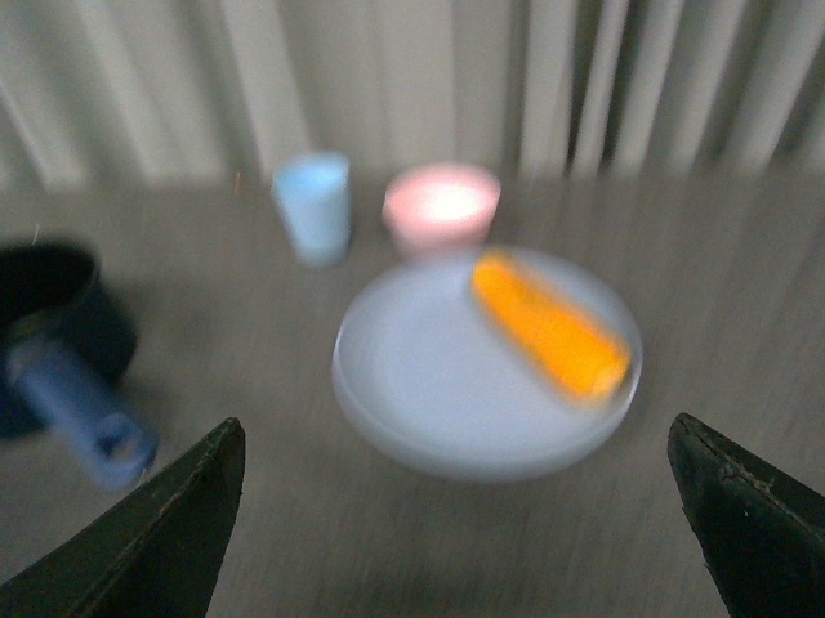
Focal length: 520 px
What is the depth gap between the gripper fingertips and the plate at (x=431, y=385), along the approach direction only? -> about 21.2 cm
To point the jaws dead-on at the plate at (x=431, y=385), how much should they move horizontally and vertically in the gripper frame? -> 0.4 cm right and 15.4 cm down
